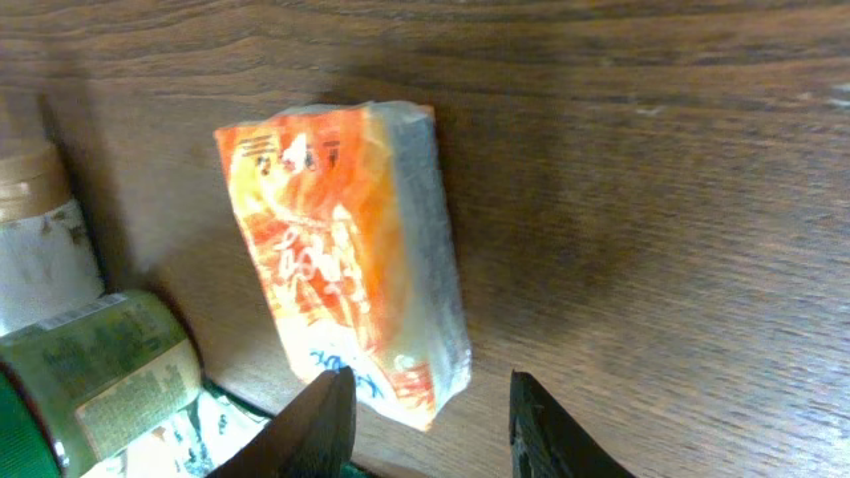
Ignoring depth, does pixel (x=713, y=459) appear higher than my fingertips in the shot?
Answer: no
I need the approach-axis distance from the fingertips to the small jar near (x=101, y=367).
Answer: about 6.4 centimetres
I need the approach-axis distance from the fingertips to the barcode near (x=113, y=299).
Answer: about 9.4 centimetres
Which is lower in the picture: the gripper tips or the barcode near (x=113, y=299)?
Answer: the gripper tips
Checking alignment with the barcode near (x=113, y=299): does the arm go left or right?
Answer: left
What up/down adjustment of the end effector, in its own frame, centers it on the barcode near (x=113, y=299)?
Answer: 3.7 centimetres down
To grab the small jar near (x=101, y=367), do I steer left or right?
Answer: left
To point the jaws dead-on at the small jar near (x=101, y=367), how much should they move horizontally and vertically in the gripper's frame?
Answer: 13.1 centimetres left, then 4.9 centimetres down
